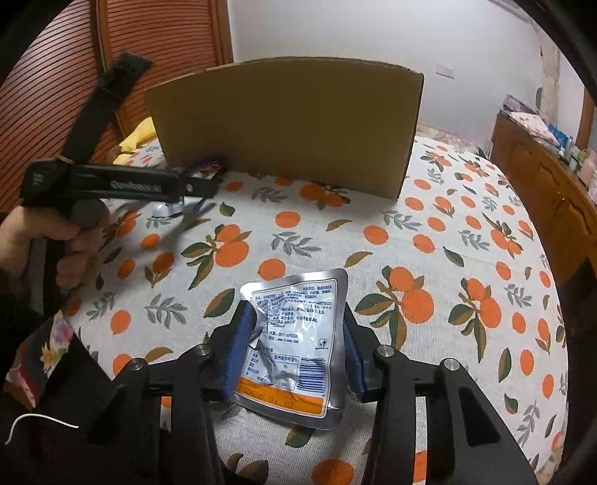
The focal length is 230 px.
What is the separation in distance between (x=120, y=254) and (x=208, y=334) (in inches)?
5.21

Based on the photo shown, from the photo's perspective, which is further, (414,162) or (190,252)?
(414,162)

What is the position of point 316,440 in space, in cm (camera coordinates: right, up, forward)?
(1.2, -9.8, 8.5)

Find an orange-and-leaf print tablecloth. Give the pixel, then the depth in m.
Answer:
(428, 231), 0.176 m

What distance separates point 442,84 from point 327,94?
211.7cm

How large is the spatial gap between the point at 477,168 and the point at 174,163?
1.523 ft

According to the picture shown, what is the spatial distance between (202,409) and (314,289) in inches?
3.27

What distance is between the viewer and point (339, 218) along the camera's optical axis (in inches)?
7.54

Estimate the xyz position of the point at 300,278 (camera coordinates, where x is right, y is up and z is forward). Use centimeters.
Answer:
(0.5, -1.7, 12.8)

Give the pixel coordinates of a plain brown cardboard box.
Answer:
[287, 123]

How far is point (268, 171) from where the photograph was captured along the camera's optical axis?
23.9cm

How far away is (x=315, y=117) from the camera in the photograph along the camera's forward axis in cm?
17.2

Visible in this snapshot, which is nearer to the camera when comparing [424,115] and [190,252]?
[190,252]

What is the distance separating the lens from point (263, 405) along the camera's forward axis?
91mm

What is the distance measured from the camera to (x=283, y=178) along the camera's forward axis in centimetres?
23.7

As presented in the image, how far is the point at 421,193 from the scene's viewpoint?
0.215 meters

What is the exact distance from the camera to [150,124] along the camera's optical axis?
0.564m

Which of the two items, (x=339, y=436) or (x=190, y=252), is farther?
(x=190, y=252)

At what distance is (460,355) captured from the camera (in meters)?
0.104

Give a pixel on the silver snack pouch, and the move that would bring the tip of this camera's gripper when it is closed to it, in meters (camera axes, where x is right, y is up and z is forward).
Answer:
(294, 343), offset (0.000, -0.009, -0.027)
